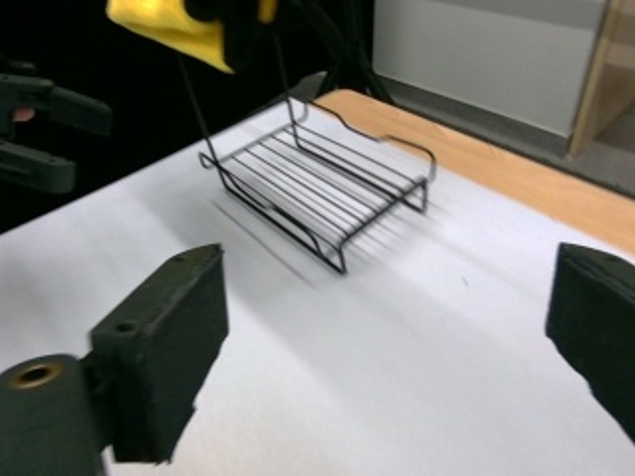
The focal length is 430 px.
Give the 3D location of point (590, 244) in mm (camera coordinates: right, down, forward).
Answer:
(236, 6, 356)

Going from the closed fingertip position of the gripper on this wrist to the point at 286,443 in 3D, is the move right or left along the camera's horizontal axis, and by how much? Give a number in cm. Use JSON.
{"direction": "left", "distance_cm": 3.6}

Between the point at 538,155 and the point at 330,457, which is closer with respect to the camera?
the point at 330,457

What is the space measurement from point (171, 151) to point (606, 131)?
159.5 cm

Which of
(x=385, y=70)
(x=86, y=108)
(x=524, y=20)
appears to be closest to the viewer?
(x=86, y=108)

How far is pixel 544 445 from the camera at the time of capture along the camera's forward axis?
9.78 inches

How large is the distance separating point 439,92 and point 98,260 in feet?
5.064

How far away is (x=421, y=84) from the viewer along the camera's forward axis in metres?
1.720

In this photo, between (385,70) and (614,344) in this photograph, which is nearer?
(614,344)

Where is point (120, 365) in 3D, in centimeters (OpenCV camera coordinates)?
(-3.0, 2.0, 6.9)

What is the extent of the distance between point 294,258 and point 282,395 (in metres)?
0.131

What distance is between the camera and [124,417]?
2.83 inches

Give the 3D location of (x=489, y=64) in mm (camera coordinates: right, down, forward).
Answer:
(592, -599, 1442)

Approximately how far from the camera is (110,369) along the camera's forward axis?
69 mm

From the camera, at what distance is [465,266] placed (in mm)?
357

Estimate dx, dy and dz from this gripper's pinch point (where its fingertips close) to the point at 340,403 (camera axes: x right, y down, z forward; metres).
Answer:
(-0.001, 0.105, 0.178)

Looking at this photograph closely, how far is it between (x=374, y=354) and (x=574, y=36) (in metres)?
1.302

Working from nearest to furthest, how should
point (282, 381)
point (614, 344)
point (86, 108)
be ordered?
point (614, 344)
point (282, 381)
point (86, 108)

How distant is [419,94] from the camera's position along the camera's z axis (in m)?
1.731

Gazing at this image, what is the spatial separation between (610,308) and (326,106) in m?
0.590

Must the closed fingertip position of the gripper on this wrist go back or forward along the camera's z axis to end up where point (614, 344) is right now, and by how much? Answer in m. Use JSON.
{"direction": "back", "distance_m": 0.034}

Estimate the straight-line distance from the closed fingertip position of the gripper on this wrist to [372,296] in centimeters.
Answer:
24.4

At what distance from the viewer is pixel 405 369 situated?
0.299 m

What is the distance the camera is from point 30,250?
0.461 metres

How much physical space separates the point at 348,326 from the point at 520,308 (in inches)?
5.24

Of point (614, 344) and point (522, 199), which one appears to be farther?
point (522, 199)

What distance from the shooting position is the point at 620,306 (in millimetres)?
75
